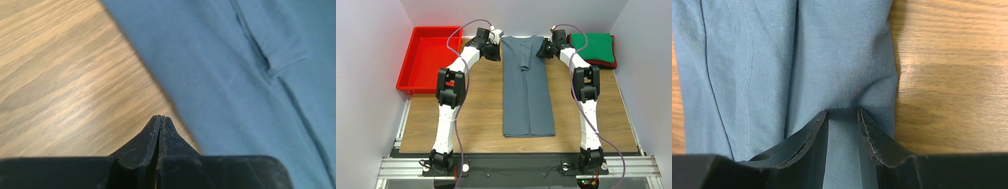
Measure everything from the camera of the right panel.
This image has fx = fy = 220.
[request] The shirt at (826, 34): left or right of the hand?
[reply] Left.
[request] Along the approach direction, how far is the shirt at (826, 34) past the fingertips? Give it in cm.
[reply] 4 centimeters.
